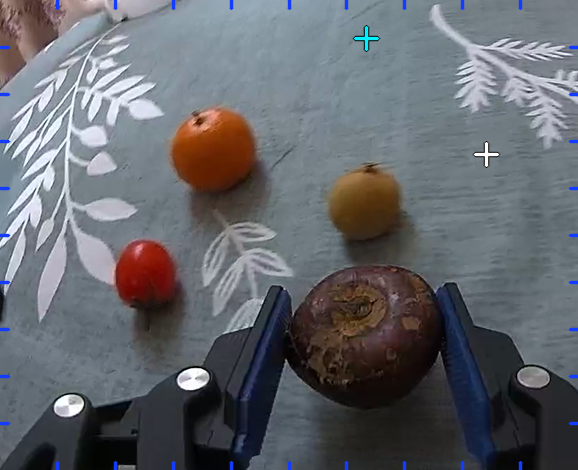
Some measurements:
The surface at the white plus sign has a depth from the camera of 0.168 m.
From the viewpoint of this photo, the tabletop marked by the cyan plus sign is 0.246 m away.
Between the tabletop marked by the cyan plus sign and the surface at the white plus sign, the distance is 0.123 m.
